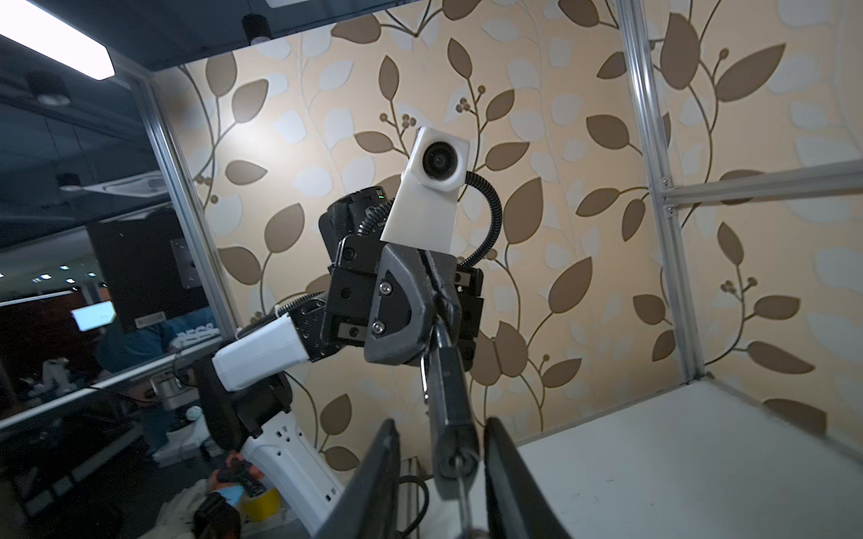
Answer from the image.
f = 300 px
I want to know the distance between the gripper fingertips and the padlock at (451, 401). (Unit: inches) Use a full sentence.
Measured at the fingertips, my distance to the padlock at (451, 401) is 0.7 in.

